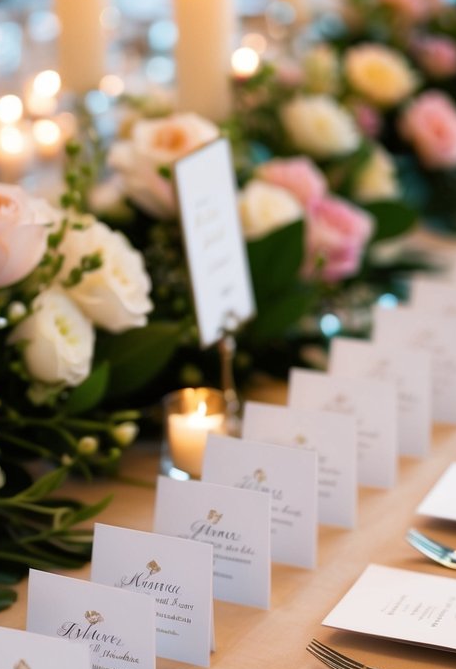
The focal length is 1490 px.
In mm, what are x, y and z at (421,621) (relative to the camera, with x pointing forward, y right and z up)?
(1284, 168, -248)

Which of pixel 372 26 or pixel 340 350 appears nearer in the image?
pixel 340 350

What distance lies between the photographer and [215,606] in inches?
52.9

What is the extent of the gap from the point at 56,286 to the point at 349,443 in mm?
331

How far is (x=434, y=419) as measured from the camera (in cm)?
175

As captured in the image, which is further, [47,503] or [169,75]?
[169,75]

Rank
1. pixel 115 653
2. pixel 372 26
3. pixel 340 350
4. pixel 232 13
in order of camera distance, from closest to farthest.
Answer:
1. pixel 115 653
2. pixel 340 350
3. pixel 232 13
4. pixel 372 26

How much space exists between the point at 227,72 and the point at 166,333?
1.83 ft

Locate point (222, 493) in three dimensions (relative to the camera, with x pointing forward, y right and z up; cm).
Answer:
(131, 0, -14)

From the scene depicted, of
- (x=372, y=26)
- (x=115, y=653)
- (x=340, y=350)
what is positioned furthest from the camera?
(x=372, y=26)

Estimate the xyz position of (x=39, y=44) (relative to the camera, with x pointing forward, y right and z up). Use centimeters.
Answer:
(324, -41, 62)

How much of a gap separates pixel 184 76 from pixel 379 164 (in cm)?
39

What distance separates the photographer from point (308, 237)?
1920 mm

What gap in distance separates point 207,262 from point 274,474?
344 millimetres

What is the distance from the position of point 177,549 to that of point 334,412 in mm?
355

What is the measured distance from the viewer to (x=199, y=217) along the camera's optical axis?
1634mm

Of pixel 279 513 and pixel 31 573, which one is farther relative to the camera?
pixel 279 513

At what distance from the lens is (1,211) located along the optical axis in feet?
4.50

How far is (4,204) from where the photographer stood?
1398 mm

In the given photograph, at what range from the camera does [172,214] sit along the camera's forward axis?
70.6 inches

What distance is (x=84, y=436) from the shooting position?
156 centimetres

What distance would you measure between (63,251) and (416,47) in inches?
57.7

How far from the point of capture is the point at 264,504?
1.29 metres
